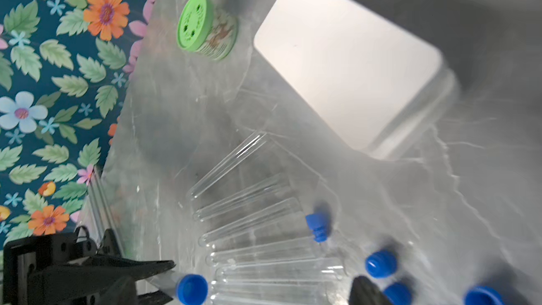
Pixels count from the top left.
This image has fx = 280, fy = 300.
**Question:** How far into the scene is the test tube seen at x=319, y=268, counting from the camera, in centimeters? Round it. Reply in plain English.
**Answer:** From the lens, the test tube seen at x=319, y=268 is about 23 cm away.

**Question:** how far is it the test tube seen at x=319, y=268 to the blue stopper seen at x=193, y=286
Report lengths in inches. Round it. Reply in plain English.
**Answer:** Measured point to point, the test tube seen at x=319, y=268 and the blue stopper seen at x=193, y=286 are 4 in apart.

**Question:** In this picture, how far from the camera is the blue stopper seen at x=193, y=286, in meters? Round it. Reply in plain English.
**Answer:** The blue stopper seen at x=193, y=286 sits 0.16 m from the camera.

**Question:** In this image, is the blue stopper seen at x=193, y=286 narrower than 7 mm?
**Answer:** no

